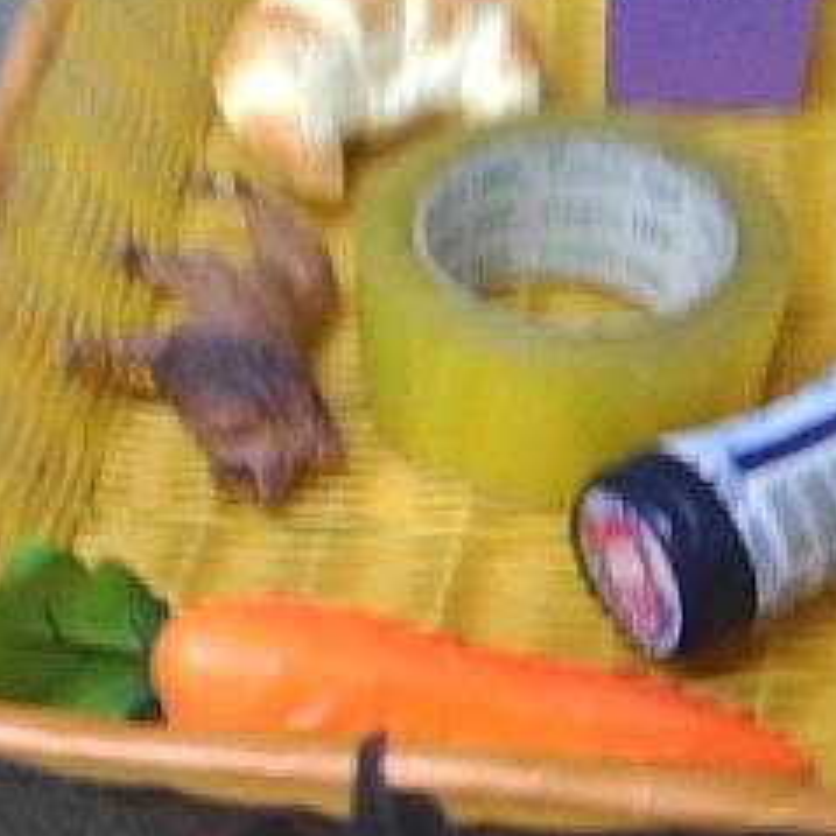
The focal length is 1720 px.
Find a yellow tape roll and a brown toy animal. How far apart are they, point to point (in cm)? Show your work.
Yellow tape roll: at (505, 393), depth ≈ 40.9 cm
Brown toy animal: at (232, 369), depth ≈ 43.2 cm
Offset in the image plane ≈ 6.6 cm
Depth offset = 43.2 − 40.9 = 2.3 cm
Total distance = √(offset in the image plane² + depth offset²) = √(6.6² + 2.3²) = 7.0 cm
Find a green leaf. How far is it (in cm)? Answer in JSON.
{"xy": [61, 631], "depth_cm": 36.7}
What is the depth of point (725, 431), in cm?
38.9
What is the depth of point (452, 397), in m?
0.419
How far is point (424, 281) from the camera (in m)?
0.424
